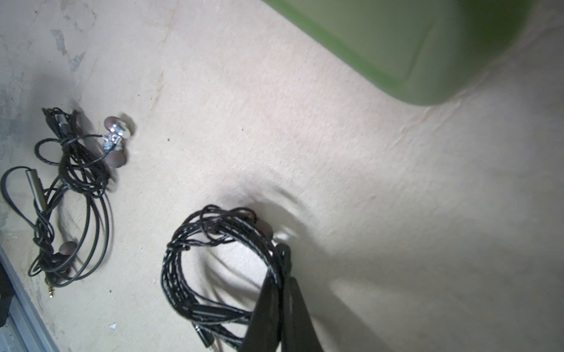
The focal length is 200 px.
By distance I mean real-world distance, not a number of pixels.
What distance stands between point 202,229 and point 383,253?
0.091 metres

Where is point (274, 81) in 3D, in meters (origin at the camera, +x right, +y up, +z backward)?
(-0.004, 0.049, -0.111)

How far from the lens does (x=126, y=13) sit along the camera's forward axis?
162 millimetres

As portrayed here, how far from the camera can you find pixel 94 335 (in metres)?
0.176

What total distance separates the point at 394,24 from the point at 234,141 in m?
0.095

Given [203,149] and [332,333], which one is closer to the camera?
[332,333]

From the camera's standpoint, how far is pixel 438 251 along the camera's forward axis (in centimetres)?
8.3

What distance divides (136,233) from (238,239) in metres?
0.107

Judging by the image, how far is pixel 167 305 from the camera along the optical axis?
14.2 cm

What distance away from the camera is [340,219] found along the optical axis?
9.8 centimetres

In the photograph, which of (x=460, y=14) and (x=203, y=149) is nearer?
(x=460, y=14)

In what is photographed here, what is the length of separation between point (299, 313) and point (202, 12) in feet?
0.551

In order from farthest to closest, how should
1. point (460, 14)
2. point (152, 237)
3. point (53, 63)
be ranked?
point (53, 63) > point (152, 237) > point (460, 14)

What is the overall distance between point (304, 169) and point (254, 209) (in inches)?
1.42

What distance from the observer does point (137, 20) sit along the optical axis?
15.7 cm

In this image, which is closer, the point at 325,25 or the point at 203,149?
the point at 325,25

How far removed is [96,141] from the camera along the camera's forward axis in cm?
17.7

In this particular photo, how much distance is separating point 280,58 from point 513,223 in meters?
0.120

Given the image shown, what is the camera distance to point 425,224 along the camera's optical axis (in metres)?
0.085

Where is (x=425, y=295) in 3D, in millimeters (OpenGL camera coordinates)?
(60, -47, -85)

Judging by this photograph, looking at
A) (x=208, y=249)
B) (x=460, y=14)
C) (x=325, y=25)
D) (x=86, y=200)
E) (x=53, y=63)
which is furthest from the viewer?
(x=53, y=63)

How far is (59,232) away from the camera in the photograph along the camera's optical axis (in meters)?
0.201

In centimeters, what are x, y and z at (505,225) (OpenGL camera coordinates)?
(8.3, -1.7, -7.6)
